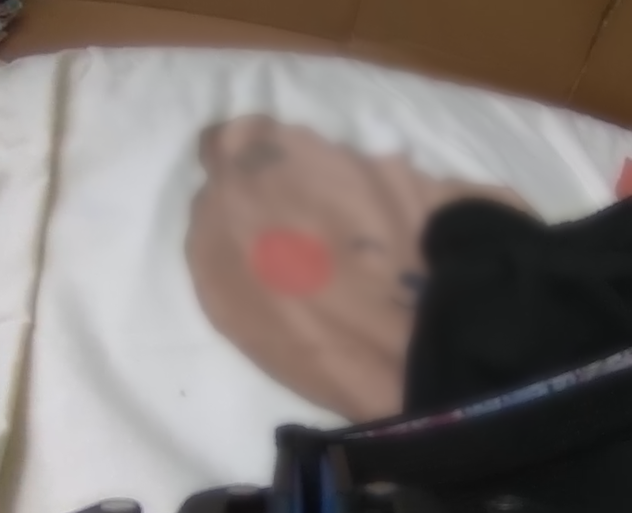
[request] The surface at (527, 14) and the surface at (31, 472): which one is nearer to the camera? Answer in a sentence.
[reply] Weighing the surface at (527, 14) against the surface at (31, 472) for camera distance, the nearer is the surface at (31, 472).
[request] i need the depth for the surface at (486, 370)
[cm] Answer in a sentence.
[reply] The surface at (486, 370) sits 18.9 cm from the camera.
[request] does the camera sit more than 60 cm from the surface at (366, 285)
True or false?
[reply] false
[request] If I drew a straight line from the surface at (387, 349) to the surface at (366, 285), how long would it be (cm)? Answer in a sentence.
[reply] The Euclidean distance from the surface at (387, 349) to the surface at (366, 285) measures 3.3 cm.
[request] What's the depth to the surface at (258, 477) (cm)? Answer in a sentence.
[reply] The surface at (258, 477) appears at a camera distance of 17.6 cm.
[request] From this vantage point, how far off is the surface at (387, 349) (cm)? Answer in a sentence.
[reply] The distance between the lens and the surface at (387, 349) is 22.4 cm.
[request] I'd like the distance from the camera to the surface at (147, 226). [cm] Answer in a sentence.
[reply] The estimated depth of the surface at (147, 226) from the camera is 23.9 cm.
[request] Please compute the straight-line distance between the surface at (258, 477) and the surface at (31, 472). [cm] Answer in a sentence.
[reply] As the crow flies, the surface at (258, 477) to the surface at (31, 472) is 7.6 cm.
